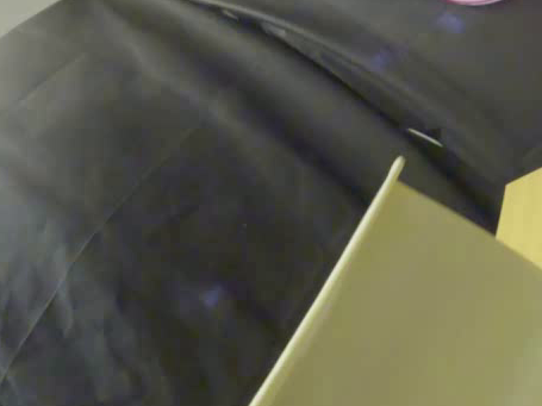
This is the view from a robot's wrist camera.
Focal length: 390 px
1. I'd like to know the distance between pixel (222, 345) and pixel (72, 293). Give it in m. Number only.
0.297
2. I'd like to know the distance between pixel (162, 289) and pixel (287, 161). Give it in m. Number only.
0.383
3. I'd like to know the distance between pixel (244, 258) and pixel (194, 293). Give it in m. Number only.
0.117
4. How far away does pixel (162, 289) sit from the point where this was shot (m)? Number only.
0.658
5. Is it pixel (359, 49) or pixel (244, 258) that's farther from the camera?
pixel (359, 49)
6. depth from camera for pixel (222, 345)
Give it in m. Number only.
0.637
